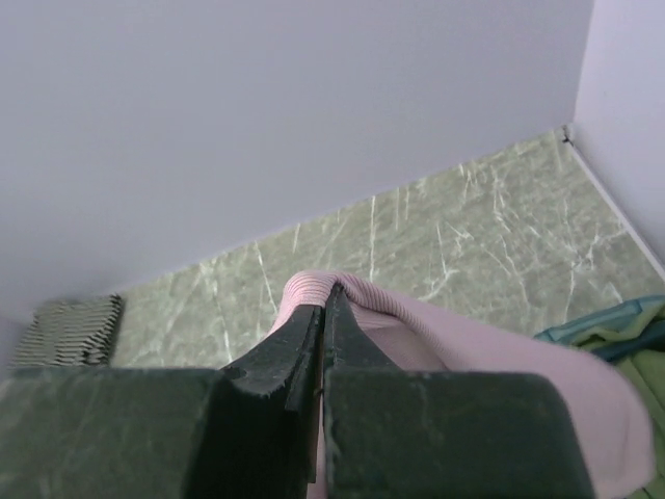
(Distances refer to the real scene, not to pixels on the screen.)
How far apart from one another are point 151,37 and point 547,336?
1.840 feet

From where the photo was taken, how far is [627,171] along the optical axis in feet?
1.88

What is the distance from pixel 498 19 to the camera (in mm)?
517

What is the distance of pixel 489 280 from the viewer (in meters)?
0.60

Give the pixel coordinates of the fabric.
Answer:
(436, 344)

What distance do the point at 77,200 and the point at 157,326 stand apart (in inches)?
10.49

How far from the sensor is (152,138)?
22.33 inches

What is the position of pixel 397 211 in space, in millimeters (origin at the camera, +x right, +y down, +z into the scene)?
(99, -63, 714)

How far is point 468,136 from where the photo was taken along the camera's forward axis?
2.213 ft

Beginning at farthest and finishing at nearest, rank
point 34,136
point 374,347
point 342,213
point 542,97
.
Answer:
point 342,213
point 542,97
point 34,136
point 374,347

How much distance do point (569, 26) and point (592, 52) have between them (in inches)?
2.01

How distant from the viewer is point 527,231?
618 millimetres

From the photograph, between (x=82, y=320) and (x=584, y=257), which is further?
(x=82, y=320)

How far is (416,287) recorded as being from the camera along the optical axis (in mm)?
632

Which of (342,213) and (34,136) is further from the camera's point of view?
(342,213)

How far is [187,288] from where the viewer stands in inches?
30.87

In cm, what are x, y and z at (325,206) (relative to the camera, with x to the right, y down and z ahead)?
(-2.8, -7.5, 75.0)

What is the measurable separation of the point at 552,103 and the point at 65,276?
0.93 m
